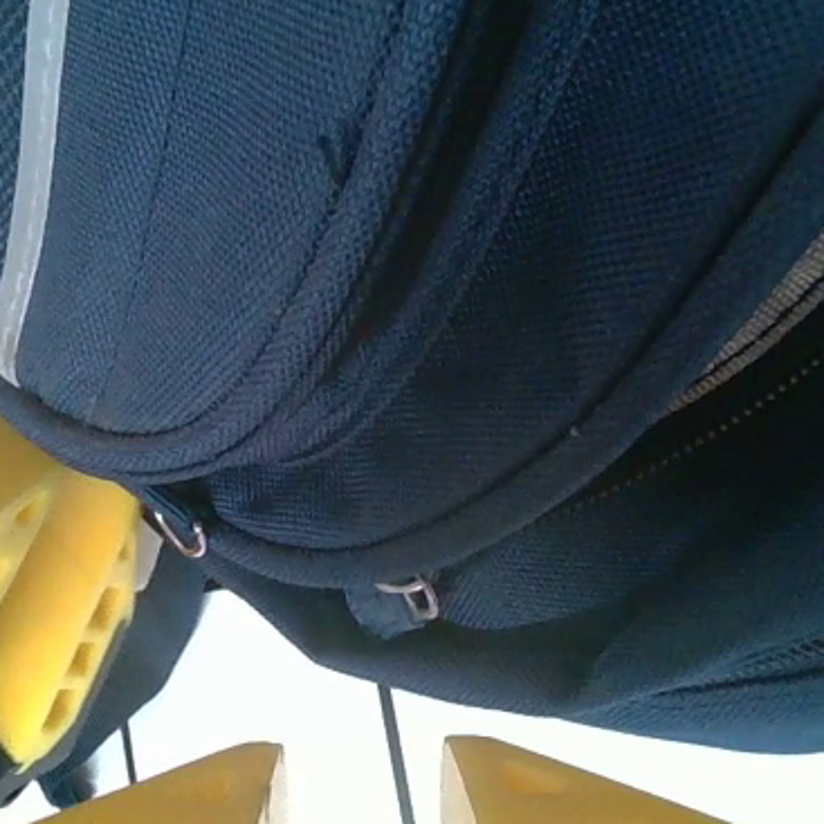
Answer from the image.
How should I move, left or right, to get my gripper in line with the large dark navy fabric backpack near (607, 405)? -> right
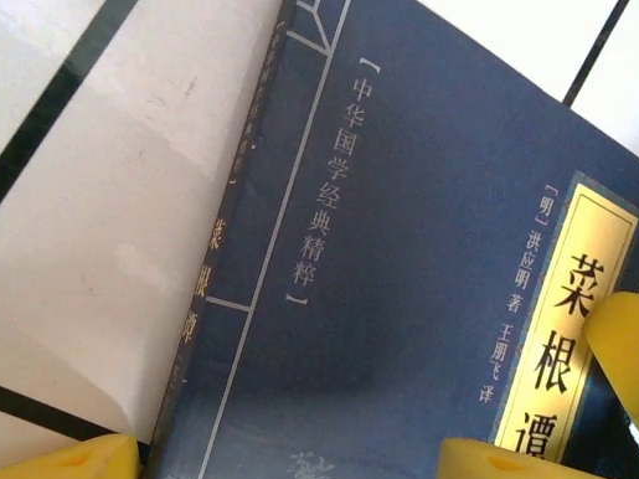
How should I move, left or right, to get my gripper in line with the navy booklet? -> right
